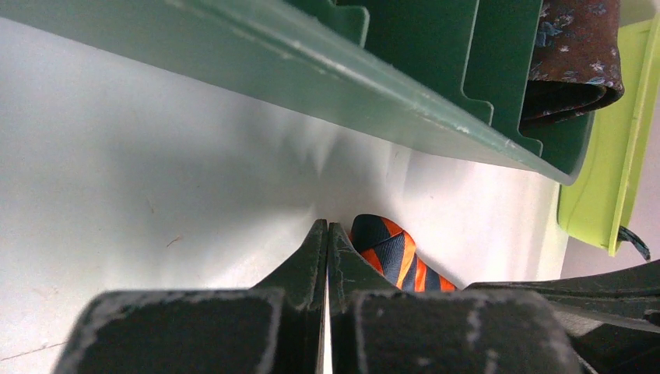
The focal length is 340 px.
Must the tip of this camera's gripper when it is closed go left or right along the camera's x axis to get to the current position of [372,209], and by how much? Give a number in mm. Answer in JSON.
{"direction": "right", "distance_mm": 26}

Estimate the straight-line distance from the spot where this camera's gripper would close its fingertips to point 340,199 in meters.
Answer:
0.027

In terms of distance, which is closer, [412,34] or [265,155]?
[412,34]

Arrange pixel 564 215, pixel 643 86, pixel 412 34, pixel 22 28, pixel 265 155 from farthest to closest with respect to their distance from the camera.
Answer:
1. pixel 564 215
2. pixel 643 86
3. pixel 265 155
4. pixel 412 34
5. pixel 22 28

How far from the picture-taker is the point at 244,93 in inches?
4.59

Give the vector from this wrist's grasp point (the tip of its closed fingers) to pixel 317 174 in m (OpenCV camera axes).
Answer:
(-0.004, -0.024, 0.010)

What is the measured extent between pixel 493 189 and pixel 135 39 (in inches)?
12.83

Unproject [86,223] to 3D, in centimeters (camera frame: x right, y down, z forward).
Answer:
(-7.2, 1.0, 9.7)

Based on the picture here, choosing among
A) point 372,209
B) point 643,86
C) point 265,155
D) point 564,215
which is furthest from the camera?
point 564,215

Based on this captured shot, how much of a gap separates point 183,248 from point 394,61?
0.101 meters

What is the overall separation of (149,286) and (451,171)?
0.215m

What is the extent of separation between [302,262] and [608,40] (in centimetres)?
15.6

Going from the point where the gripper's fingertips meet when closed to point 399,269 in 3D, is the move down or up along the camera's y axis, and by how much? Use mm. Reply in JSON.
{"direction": "down", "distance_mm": 30}

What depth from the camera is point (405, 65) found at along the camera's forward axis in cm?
11.7

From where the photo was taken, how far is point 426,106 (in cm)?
6.0

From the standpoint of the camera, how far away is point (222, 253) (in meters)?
0.131

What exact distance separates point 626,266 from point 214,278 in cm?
81.9

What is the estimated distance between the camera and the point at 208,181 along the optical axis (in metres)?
0.122

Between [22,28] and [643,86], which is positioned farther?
[643,86]

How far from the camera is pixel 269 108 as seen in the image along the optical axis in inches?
5.31

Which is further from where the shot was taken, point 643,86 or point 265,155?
point 643,86

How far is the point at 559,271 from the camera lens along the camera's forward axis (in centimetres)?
64.8

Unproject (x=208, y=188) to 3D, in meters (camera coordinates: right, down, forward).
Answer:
(-0.045, 0.000, 0.122)

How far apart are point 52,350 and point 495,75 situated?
0.633 ft

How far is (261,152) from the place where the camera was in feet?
0.445

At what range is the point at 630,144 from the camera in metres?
0.438

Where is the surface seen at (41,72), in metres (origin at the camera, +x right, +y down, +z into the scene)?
(-0.075, -0.030, 0.086)
